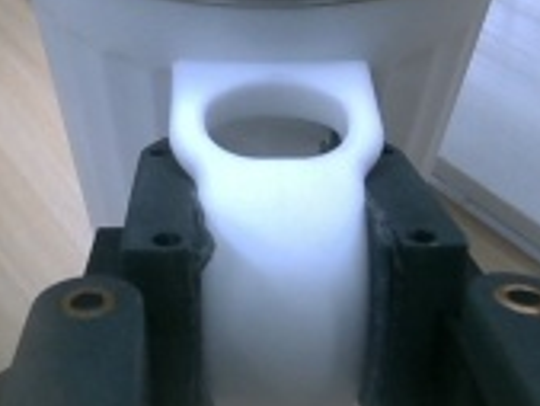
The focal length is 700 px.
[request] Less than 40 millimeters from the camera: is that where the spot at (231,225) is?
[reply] no
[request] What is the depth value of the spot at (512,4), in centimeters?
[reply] 31.3 centimeters
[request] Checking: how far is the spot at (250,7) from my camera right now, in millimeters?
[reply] 90 millimeters
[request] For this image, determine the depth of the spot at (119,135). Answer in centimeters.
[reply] 13.2 centimeters
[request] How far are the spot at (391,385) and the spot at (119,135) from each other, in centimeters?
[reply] 7.4 centimeters
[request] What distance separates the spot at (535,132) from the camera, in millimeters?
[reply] 258 millimeters
